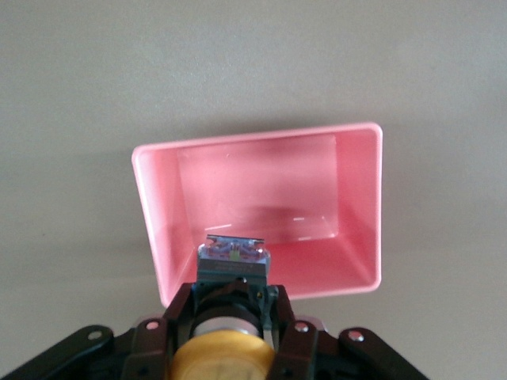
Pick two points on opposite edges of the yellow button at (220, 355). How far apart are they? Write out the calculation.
Real span ≈ 3.2 cm
Endpoints: (174, 355), (273, 355)
Span in pixels = 273 - 174 = 99 px
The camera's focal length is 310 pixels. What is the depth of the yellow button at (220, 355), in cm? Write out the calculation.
Distance from the camera = focal length * real span / span in pixels = 310 * 3.2 / 99 = 10.0 cm
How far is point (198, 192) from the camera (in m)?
0.251
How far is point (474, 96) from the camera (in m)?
0.241
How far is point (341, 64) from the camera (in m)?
0.233
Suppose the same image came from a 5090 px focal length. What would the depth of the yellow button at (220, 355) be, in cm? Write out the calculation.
Distance from the camera = focal length * real span / span in pixels = 5090 * 3.2 / 99 = 164.5 cm
